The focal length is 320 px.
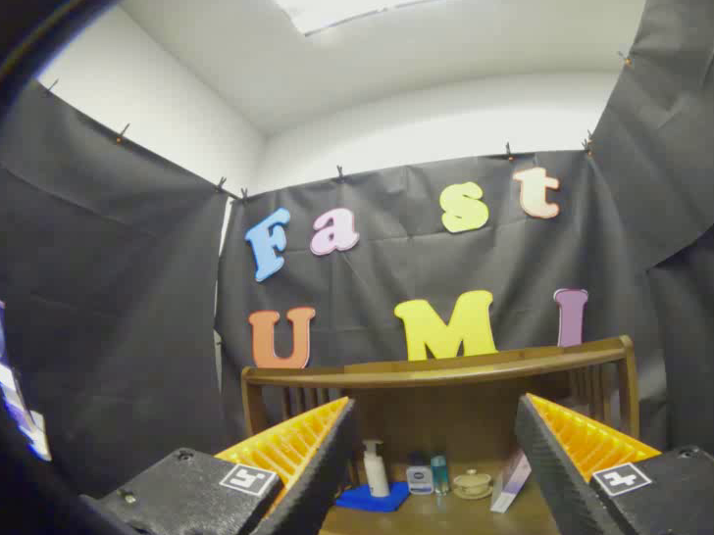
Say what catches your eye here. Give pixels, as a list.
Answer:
- worktop (440, 530)

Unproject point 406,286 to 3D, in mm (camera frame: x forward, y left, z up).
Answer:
(1068, -168, -75)

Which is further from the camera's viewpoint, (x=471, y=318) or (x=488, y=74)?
(x=488, y=74)

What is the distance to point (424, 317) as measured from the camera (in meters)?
1.009

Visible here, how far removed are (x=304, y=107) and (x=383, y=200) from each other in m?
1.738

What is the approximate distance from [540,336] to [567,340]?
0.312 ft

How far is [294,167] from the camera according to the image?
2244 millimetres

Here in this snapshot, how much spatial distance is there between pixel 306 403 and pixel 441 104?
2.184 metres

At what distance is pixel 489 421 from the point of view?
0.560 m

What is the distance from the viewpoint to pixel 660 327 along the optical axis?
595 mm

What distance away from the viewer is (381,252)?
3.767ft

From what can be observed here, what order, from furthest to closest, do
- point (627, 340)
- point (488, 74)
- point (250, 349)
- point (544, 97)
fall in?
point (488, 74), point (544, 97), point (250, 349), point (627, 340)

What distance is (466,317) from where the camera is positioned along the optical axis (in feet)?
3.147

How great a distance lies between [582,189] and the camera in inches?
37.69

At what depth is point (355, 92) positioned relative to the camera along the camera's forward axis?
2.171 metres

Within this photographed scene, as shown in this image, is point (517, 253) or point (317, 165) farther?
point (317, 165)

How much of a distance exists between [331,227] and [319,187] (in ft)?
0.936

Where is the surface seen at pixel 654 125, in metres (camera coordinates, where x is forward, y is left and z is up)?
(0.507, -0.816, 0.509)
